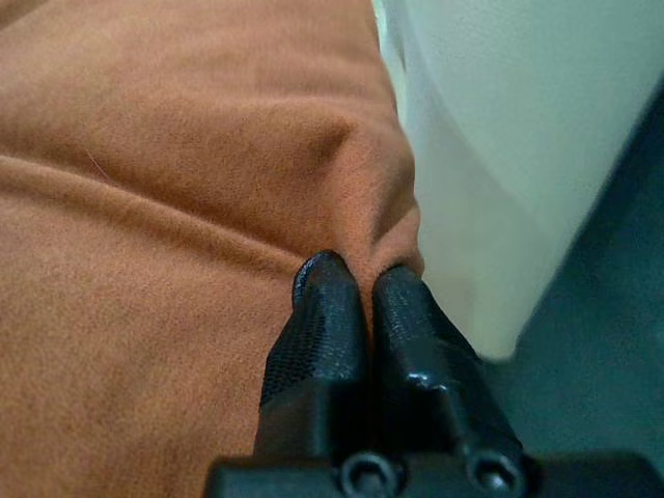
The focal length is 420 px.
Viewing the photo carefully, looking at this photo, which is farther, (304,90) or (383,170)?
(304,90)

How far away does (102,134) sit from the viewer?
116 mm

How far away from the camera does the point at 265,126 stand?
0.369 feet

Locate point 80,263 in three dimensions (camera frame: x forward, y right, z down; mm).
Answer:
(99, -59, 4)

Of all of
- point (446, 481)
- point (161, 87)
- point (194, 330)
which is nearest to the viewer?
point (446, 481)

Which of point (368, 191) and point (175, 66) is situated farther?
point (175, 66)

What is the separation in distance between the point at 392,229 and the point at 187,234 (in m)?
0.052

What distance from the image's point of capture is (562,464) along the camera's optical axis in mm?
55

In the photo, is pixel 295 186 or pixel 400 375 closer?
pixel 400 375

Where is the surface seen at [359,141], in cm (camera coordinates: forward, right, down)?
(10.4, 0.7, -2.6)

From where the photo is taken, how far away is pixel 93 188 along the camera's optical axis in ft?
0.362

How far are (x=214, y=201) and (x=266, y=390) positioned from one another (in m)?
0.063

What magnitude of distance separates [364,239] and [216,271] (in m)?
0.040

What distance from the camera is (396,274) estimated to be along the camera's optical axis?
0.081 meters

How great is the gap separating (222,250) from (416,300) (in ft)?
0.181

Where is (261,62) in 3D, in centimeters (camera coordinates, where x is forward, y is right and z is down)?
(13.1, -2.2, -5.7)

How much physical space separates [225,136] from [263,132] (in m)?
0.010

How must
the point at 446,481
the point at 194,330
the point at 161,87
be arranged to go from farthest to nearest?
the point at 161,87 → the point at 194,330 → the point at 446,481

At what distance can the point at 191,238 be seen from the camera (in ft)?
0.351

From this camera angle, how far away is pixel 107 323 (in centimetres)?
8.9

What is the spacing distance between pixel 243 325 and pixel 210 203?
0.034 m

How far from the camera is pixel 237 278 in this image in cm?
10.5

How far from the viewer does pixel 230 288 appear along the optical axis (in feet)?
0.336
